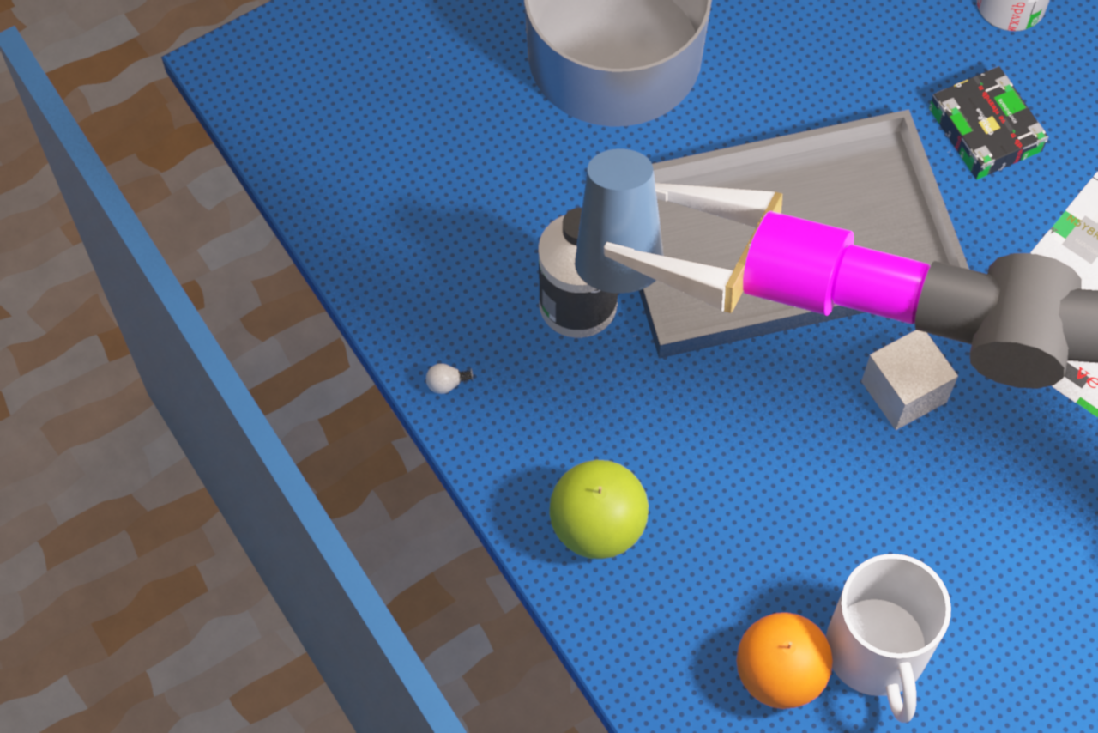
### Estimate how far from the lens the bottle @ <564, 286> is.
About 1.70 m.

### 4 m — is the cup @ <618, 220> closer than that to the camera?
Yes.

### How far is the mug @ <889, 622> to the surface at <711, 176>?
About 0.45 m.

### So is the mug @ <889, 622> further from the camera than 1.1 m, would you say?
Yes.

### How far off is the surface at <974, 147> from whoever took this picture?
About 1.84 m.

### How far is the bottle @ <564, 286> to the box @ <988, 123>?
About 0.44 m.

